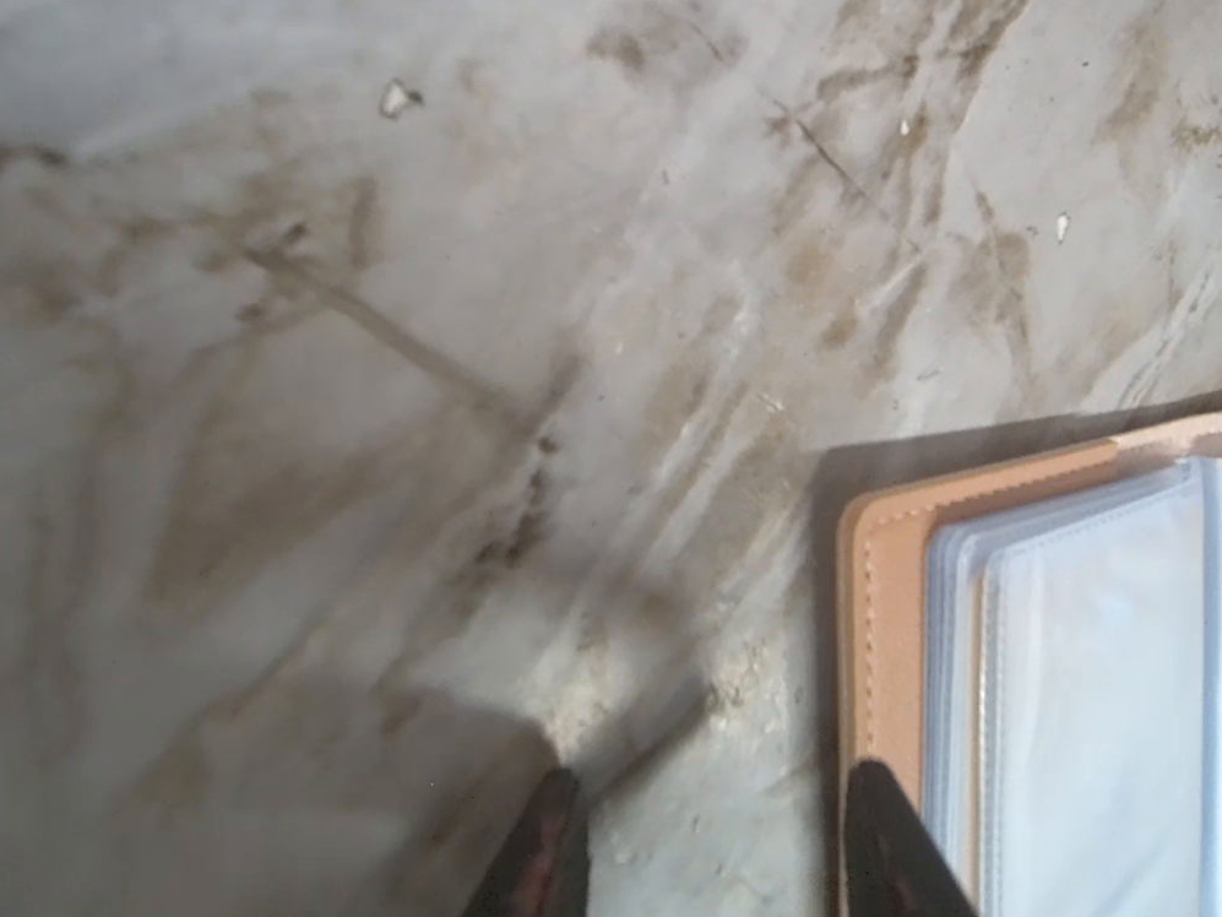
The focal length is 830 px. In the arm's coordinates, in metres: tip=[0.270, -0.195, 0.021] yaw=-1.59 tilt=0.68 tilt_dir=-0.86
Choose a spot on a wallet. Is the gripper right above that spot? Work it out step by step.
Wallet: pixel (1125, 616)
Where the gripper would land: (676, 770)
Error right in the picture ~ 0.072 m
Error up in the picture ~ 0.008 m
Picture right, in the arm's axes = (cos(yaw), sin(yaw)) = (cos(-1.59), sin(-1.59)) = (-0.019, -1.000)
Picture up, in the arm's axes = (-sin(yaw), cos(yaw)) = (1.000, -0.019)
Move = error right * picture right + error up * picture up = 0.072 * (-0.019, -1.000) + 0.008 * (1.000, -0.019) = (0.007, -0.072) m
Goal = tip + move = (0.270, -0.195) + (0.007, -0.072) = (0.277, -0.267) m
Distance to move = sqrt(0.007**2 + (-0.072)**2) = 0.072 m
Lined up (within 0.02 m)? 0.072 >= 0.02, so no
